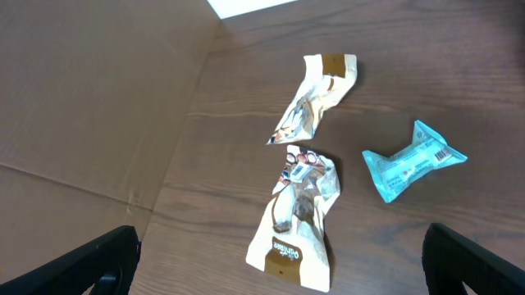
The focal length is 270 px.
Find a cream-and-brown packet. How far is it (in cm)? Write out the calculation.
Pixel: (287, 250)
Edges: (284, 278), (330, 160)
Size in the image = √((330 − 284)² + (278 − 160)²) = 127 px
Actual size ≈ 20.1 cm
Distance from the camera = focal length × actual size ÷ size in the image = 270 × 20.1 ÷ 127 = 42.7 cm
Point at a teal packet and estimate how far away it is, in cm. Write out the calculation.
Pixel: (427, 156)
Edges: (373, 177), (444, 139)
Size in the image = √((444 − 373)² + (177 − 139)²) = 81 px
Actual size ≈ 11.3 cm
Distance from the camera = focal length × actual size ÷ size in the image = 270 × 11.3 ÷ 81 = 37.7 cm
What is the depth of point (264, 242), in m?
0.46
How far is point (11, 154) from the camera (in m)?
0.40
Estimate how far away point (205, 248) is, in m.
0.52
